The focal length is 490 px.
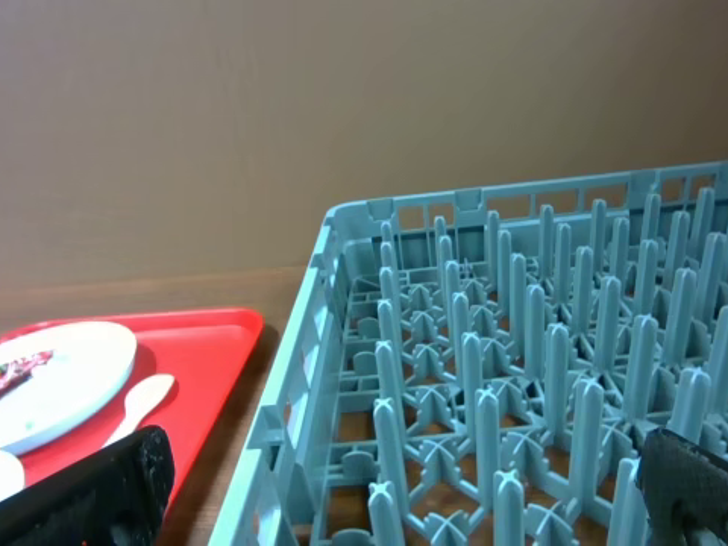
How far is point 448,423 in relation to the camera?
0.340m

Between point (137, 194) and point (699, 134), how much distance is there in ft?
2.219

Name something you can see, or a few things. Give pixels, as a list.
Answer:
- rack (578, 381)

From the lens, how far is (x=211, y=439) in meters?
0.379

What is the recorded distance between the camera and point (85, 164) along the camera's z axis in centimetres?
62.3

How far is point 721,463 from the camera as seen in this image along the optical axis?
0.071m

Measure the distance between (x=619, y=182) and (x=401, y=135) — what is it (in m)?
0.245

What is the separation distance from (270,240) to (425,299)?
255 millimetres

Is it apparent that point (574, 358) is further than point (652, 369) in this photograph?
Yes

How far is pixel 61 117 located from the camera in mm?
601

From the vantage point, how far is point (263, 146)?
1.942 feet

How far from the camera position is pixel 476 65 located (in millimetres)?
527

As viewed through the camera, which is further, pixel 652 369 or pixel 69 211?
pixel 69 211

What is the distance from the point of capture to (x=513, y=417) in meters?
0.340

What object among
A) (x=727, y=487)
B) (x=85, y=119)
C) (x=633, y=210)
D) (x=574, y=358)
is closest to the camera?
(x=727, y=487)

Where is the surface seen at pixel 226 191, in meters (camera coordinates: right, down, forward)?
(-0.167, -0.100, 0.622)

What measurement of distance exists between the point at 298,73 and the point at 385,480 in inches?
17.55

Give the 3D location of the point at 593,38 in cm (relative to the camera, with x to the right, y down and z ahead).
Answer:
(24.5, -25.0, 50.2)
